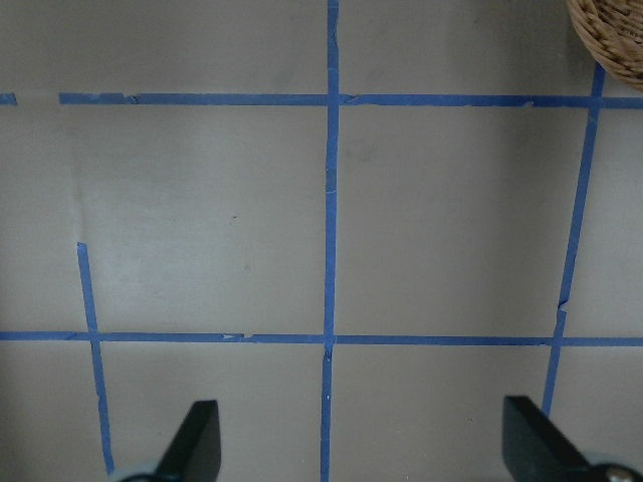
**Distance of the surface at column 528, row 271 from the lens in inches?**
approximately 18.2 in

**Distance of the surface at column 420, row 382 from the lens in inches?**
approximately 19.6 in

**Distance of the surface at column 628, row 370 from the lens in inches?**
approximately 19.4 in

